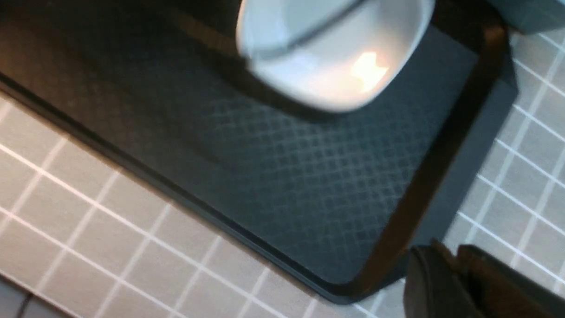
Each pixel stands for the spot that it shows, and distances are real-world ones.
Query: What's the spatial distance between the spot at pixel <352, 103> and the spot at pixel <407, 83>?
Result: Approx. 0.072 m
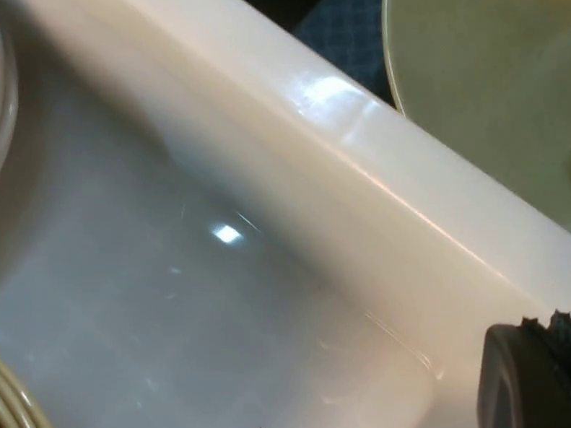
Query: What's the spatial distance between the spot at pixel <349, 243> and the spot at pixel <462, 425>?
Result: Approx. 0.116 m
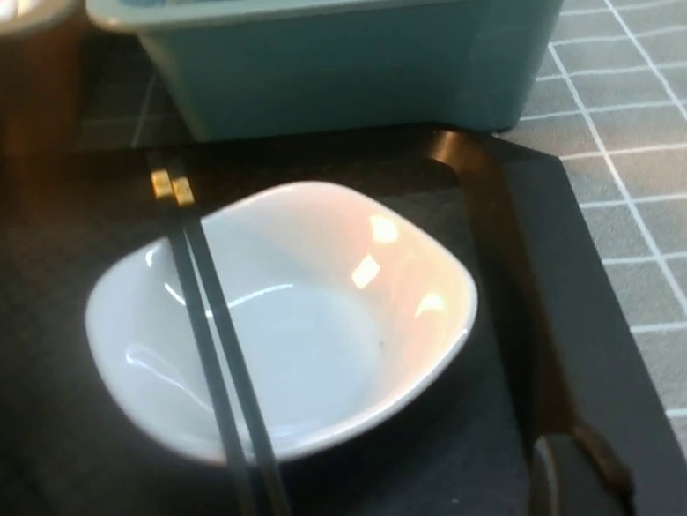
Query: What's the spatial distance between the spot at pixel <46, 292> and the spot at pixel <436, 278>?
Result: Approx. 0.173 m
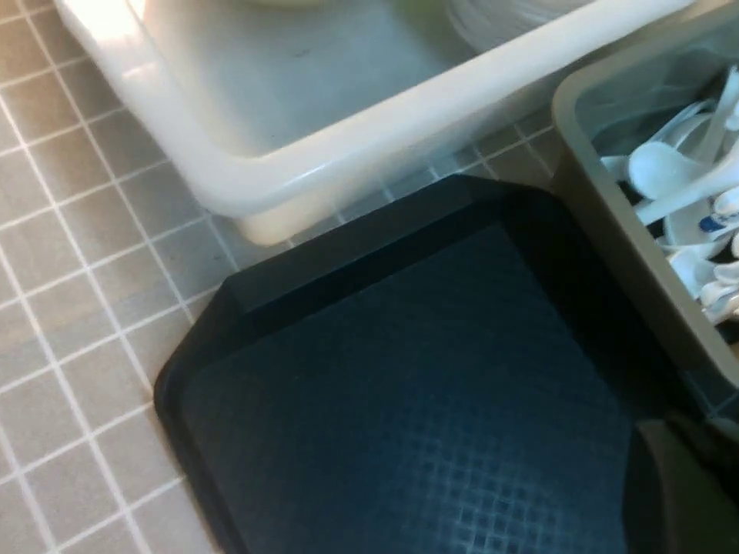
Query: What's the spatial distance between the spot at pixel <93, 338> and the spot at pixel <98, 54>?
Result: Approx. 0.178 m
